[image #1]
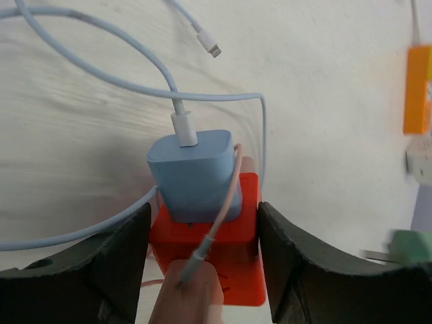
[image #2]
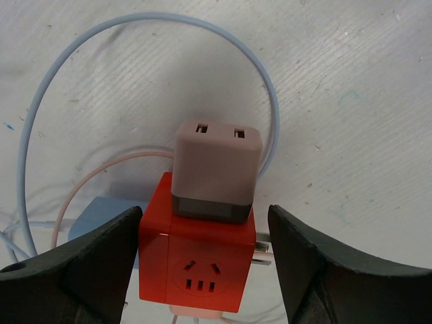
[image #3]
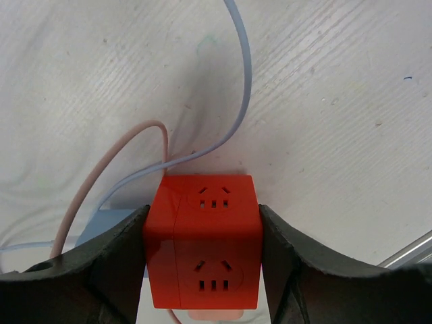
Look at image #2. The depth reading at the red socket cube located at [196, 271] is 136 mm.
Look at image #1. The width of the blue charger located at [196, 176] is 37 mm.
